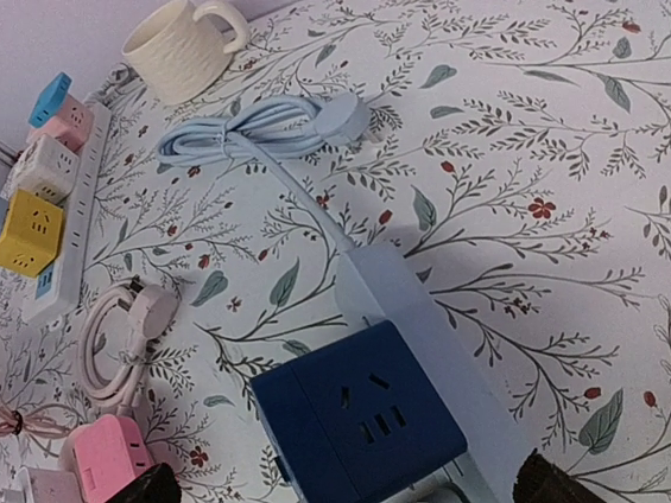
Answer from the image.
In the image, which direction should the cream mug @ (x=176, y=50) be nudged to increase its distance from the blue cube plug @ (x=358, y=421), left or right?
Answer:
left
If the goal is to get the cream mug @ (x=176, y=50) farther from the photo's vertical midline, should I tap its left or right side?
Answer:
right
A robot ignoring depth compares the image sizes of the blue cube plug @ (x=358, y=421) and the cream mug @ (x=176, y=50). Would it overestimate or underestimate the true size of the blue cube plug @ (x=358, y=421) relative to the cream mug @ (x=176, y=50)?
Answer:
overestimate
